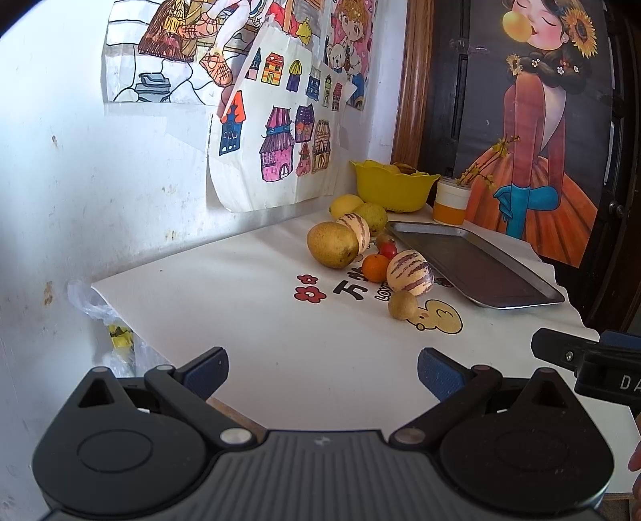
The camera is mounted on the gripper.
Q1. Before I do anything, I need to know how wide the yellow fruit at 332,243 is. Give it in centimetres.
A1. 5.8 centimetres or so.

Q2. Of the yellow fruit at 332,243 and the metal tray, which lies nearer to the camera?
A2. The yellow fruit is nearer the lens.

Q3. Say how far the metal tray at 492,279 is from the yellow fruit at 332,243. Give it in centimetres.
A3. Around 25.1 centimetres, point to point.

